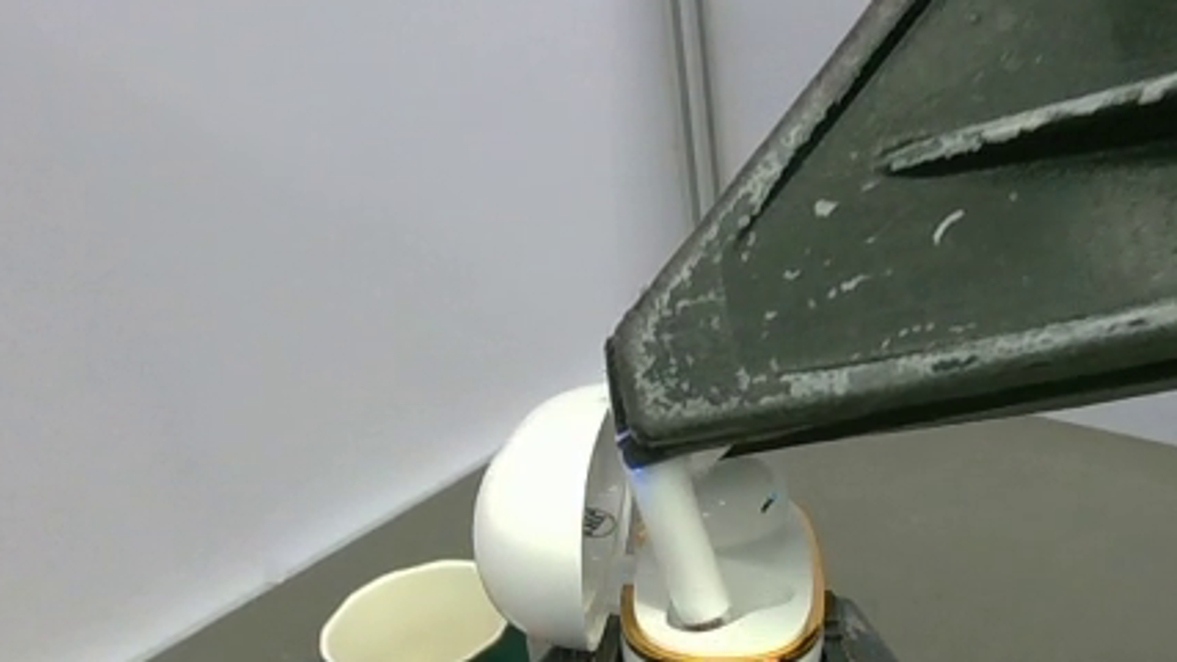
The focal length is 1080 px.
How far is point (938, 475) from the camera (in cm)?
74.2
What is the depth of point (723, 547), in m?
0.12
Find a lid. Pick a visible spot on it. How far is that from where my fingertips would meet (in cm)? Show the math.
Where the fingertips would meet: pixel (723, 626), depth ≈ 14.9 cm
Lid: pixel (552, 500), depth ≈ 11.3 cm
Ahead = object depth - fingertip depth = 11.3 - 14.9 = -3.6 cm
Right of the fingertips ≈ -1.8 cm
Down from the fingertips ≈ -1.8 cm
Total distance = √(ahead² + right² + down²) = √((-3.6)² + (-1.8)² + (-1.8)²) = 4.4 cm
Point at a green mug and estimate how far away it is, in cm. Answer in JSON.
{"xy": [417, 622], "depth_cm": 49.0}
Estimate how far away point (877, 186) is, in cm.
10.8
